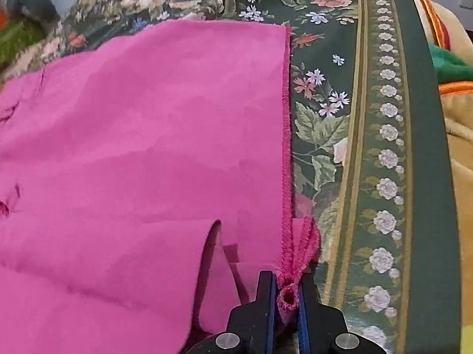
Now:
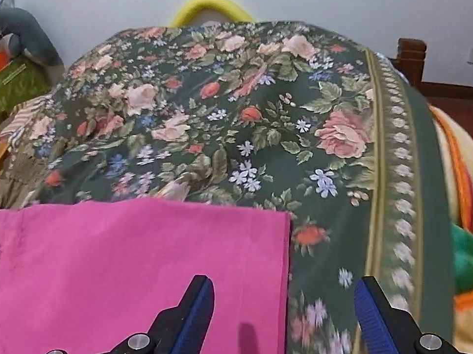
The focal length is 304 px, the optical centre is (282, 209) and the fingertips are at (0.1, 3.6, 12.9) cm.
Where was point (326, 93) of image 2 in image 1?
out of view
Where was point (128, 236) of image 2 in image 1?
[151, 48]
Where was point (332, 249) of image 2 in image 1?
[326, 43]
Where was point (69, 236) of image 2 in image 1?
[92, 68]
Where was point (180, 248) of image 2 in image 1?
[195, 52]
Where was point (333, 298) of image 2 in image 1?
[329, 71]
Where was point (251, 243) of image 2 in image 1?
[258, 42]
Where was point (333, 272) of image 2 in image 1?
[328, 55]
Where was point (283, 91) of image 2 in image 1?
out of view
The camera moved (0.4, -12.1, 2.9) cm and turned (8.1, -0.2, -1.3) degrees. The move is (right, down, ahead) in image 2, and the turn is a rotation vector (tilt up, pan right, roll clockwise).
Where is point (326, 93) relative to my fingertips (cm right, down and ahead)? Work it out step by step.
In image 1: out of view, so can't triangulate
Depth ~ 29.7 cm
Right of the camera ~ 4.5 cm
Down from the camera ~ -12.0 cm
From the fingertips = (right, down, depth) - fingertips = (4.5, -12.0, 29.7) - (0.1, 3.6, 12.9) = (4.4, -15.6, 16.8) cm
If I closed now, would that point be between the fingertips? no
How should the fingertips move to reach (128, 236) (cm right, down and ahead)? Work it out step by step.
In image 1: (151, 48)
Lens distortion: too large to triangulate
Depth ~ 18.7 cm
Right of the camera ~ -10.5 cm
Down from the camera ~ 1.9 cm
From the fingertips = (right, down, depth) - fingertips = (-10.5, 1.9, 18.7) - (0.1, 3.6, 12.9) = (-10.6, -1.7, 5.8) cm
If I closed now, would that point be between the fingertips? no
